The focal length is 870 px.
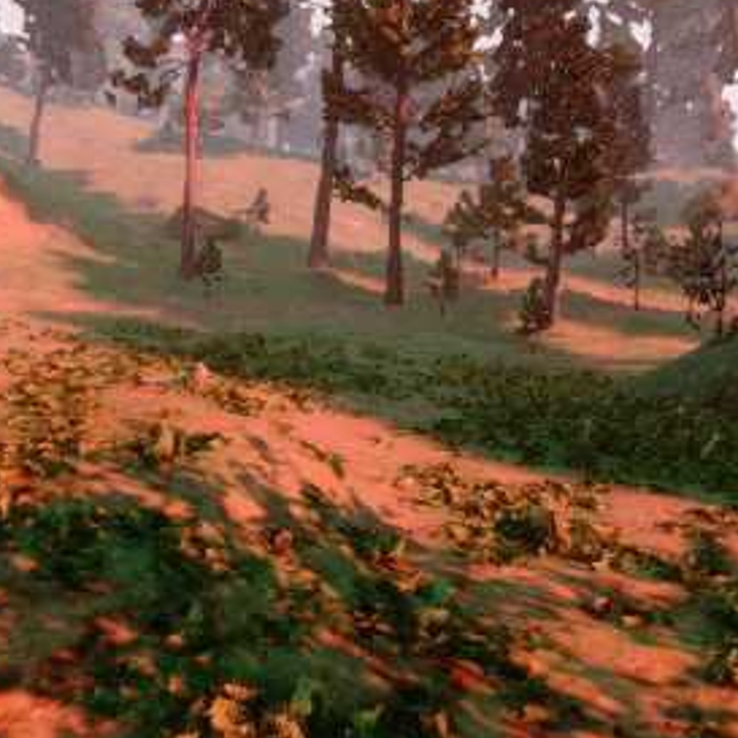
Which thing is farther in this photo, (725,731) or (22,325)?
(22,325)

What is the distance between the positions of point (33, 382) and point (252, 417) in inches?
190

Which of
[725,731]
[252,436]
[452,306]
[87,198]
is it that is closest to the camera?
[725,731]

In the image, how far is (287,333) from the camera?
40.3m

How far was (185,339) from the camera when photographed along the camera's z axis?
36.2 m

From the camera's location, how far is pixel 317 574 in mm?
11677

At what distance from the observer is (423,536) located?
1425cm

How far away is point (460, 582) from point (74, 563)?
5270mm

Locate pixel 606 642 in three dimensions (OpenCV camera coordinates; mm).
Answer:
(2768, 3109, 11188)

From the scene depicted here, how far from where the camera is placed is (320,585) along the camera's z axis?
449 inches

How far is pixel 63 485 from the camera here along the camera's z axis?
40.0 feet

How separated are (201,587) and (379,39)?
4080 cm

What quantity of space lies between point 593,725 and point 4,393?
41.8 feet

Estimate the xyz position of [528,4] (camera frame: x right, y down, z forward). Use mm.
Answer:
(10066, -23235, 52497)

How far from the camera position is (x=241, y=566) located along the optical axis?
1106 cm

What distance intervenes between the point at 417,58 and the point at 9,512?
44776 mm

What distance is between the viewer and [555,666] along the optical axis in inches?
413

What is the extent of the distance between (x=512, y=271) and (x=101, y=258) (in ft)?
99.2

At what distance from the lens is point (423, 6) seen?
163 ft

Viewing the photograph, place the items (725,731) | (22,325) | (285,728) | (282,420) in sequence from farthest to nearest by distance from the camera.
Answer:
(22,325) > (282,420) > (725,731) > (285,728)

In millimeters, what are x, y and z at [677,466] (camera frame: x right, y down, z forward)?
(6694, 1942, 20171)

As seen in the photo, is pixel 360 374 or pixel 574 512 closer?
pixel 574 512

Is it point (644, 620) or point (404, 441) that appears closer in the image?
point (644, 620)
